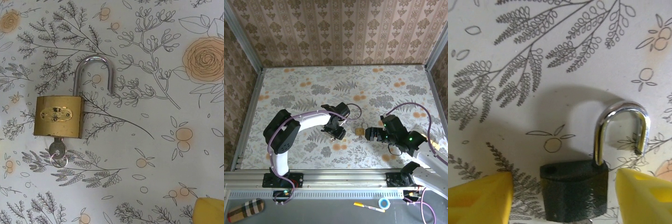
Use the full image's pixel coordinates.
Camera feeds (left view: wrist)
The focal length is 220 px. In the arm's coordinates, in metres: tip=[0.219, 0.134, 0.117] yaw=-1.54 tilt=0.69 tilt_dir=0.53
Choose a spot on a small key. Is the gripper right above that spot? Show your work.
Small key: pixel (57, 150)
Going straight down, the gripper lands at: (128, 185)
Error right in the picture ≈ -0.066 m
Error up in the picture ≈ 0.032 m
Picture right, in the arm's axes = (cos(yaw), sin(yaw)) = (cos(-1.54), sin(-1.54)) = (0.031, -1.000)
Picture up, in the arm's axes = (-sin(yaw), cos(yaw)) = (1.000, 0.031)
Move = error right × picture right + error up × picture up = -0.066 × (0.031, -1.000) + 0.032 × (1.000, 0.031) = (0.030, 0.067) m
New position = tip + move = (0.219, 0.134) + (0.030, 0.067) = (0.249, 0.201) m
Distance to move = √(0.030² + 0.067²) = 0.073 m
Lined up (within 0.02 m)? 0.073 ≥ 0.02, so no
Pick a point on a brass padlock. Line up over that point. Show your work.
Brass padlock: pixel (59, 117)
Going straight down, the gripper lands at: (128, 185)
Error right in the picture ≈ -0.057 m
Error up in the picture ≈ 0.062 m
Picture right, in the arm's axes = (cos(yaw), sin(yaw)) = (cos(-1.54), sin(-1.54)) = (0.031, -1.000)
Picture up, in the arm's axes = (-sin(yaw), cos(yaw)) = (1.000, 0.031)
Move = error right × picture right + error up × picture up = -0.057 × (0.031, -1.000) + 0.062 × (1.000, 0.031) = (0.060, 0.059) m
New position = tip + move = (0.219, 0.134) + (0.060, 0.059) = (0.279, 0.193) m
Distance to move = √(0.060² + 0.059²) = 0.084 m
Lined up before moving (within 0.02 m)? 0.084 ≥ 0.02, so no
